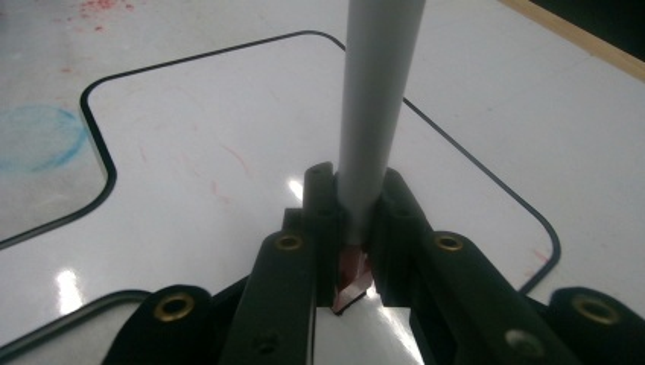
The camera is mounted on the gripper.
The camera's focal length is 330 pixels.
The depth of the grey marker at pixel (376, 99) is 6.7 cm.
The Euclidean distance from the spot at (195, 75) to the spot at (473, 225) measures 16.9 cm.
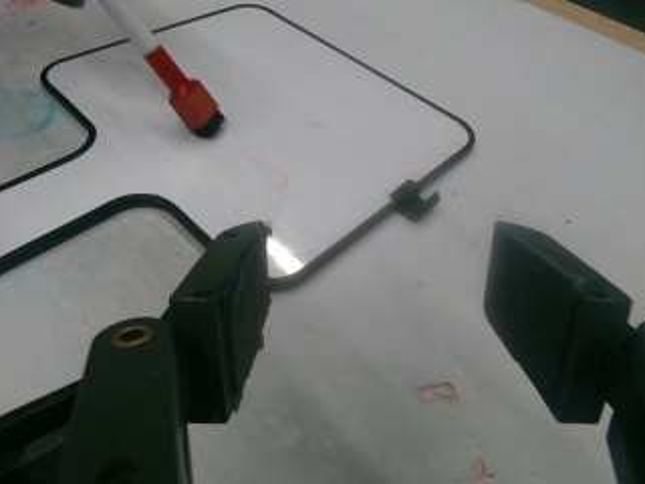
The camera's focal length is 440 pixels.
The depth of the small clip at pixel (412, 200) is 20.9 cm.
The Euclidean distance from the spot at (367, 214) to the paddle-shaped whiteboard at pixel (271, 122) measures 8.0 cm.
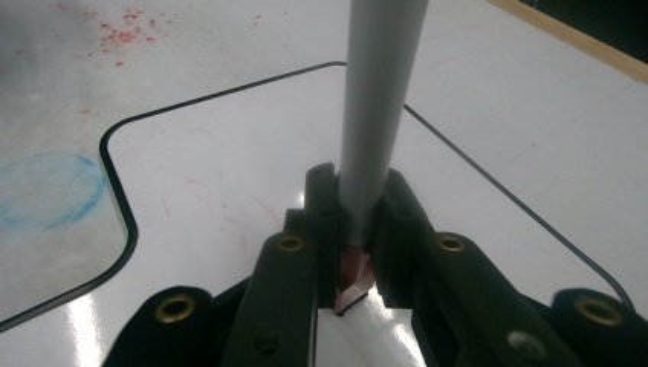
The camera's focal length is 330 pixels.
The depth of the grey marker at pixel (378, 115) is 6.9 cm.
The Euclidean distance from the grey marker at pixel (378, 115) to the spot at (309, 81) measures 14.9 cm.
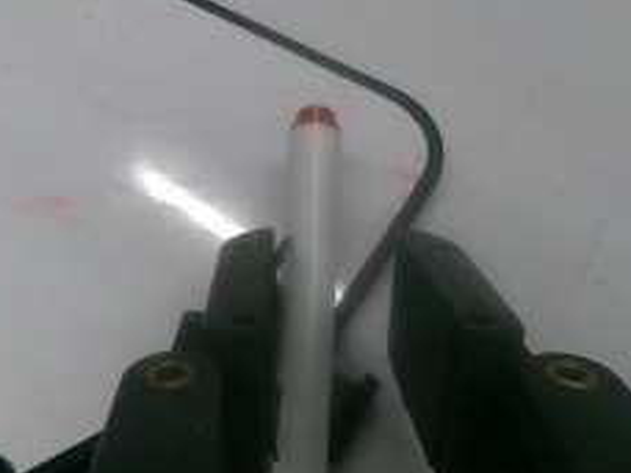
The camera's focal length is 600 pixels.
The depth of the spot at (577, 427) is 6.2 cm.
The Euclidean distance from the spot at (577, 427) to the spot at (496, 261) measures 7.1 cm.
